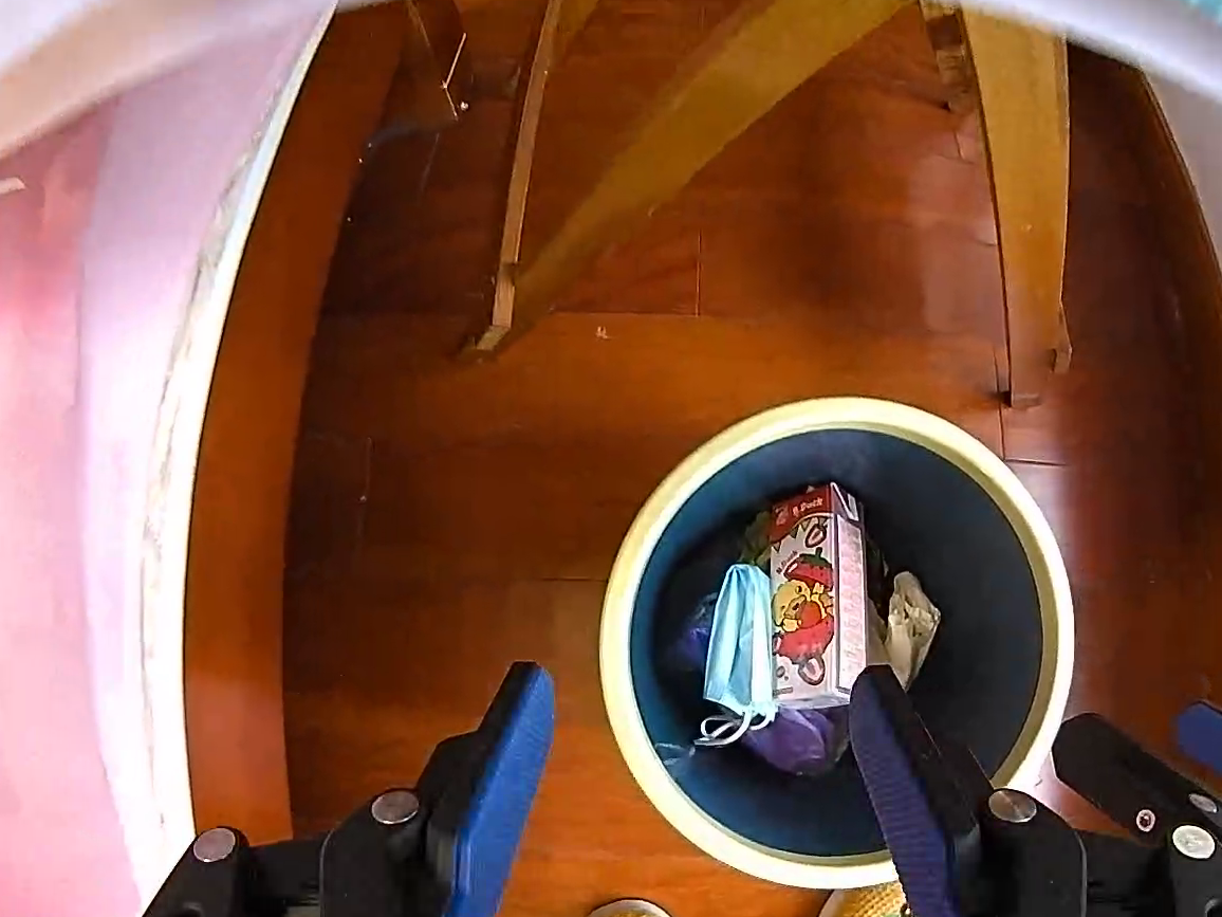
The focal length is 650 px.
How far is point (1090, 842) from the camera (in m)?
0.071
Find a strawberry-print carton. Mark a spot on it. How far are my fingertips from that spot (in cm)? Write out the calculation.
Where the fingertips would meet: pixel (694, 689), depth: about 13.1 cm
Strawberry-print carton: pixel (816, 537), depth: about 37.3 cm
Forward = object depth - fingertip depth = 37.3 - 13.1 = 24.2 cm
Right of the fingertips: about 7.0 cm
Down from the fingertips: about -2.4 cm
Distance = sqrt(forward^2 + right^2 + down^2) = sqrt(24.2^2 + 7.0^2 + (-2.4)^2) = 25.3 cm
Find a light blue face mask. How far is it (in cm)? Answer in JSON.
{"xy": [739, 653], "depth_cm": 36.1}
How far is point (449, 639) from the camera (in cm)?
51.2
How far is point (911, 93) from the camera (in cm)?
61.0
